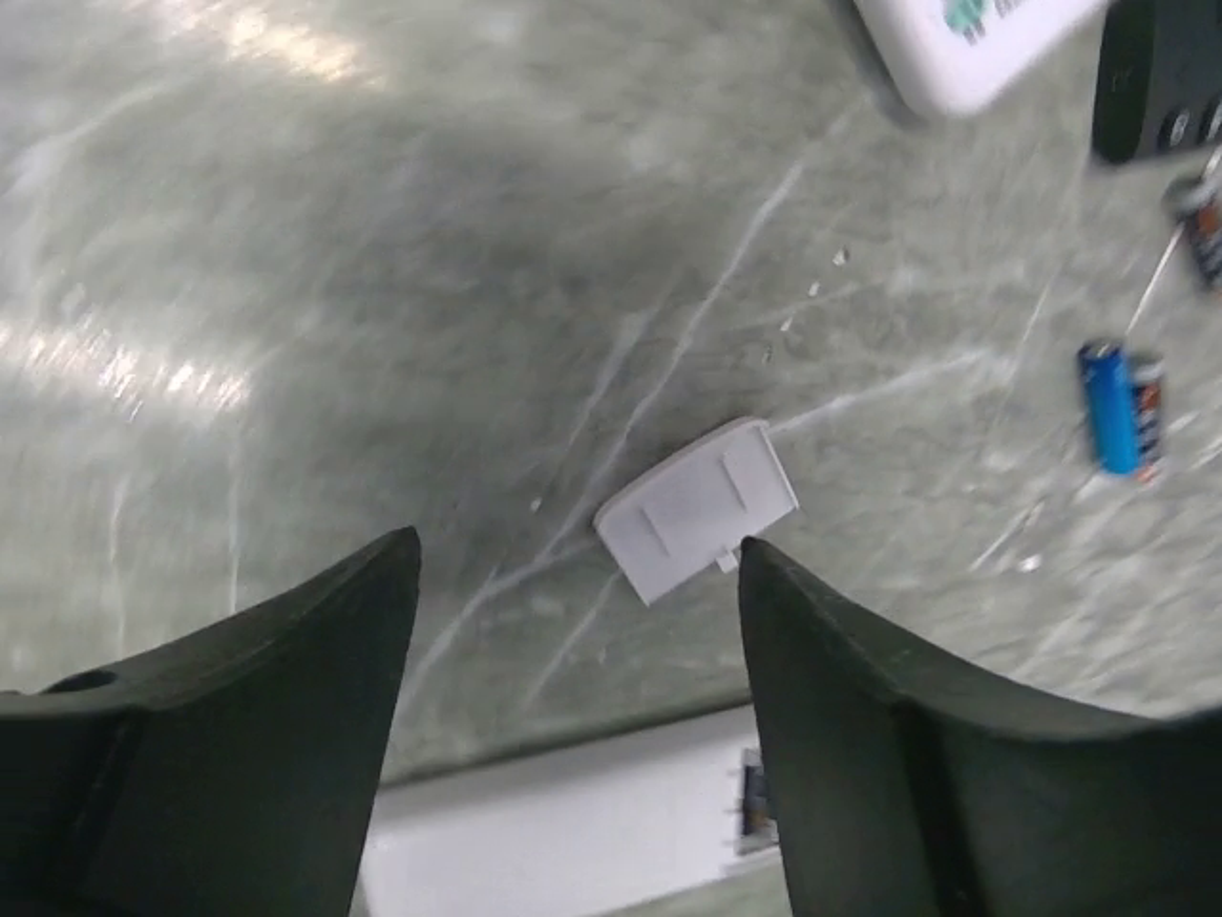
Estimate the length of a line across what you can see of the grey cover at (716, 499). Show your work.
True size ≈ 5.0 cm
Edges: (619, 564), (778, 458)
Size in the image = √((778 - 619)² + (564 - 458)²) = 191 px
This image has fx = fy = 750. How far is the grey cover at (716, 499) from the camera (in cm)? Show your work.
Distance from the camera = focal length × true size / size in the image = 750 × 5.0 / 191 = 19.6 cm
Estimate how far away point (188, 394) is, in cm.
15.0
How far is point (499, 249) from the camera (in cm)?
15.7
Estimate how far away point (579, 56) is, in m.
0.148
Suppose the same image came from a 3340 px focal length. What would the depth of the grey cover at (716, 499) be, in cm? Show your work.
Distance from the camera = focal length × true size / size in the image = 3340 × 5.0 / 191 = 87.4 cm
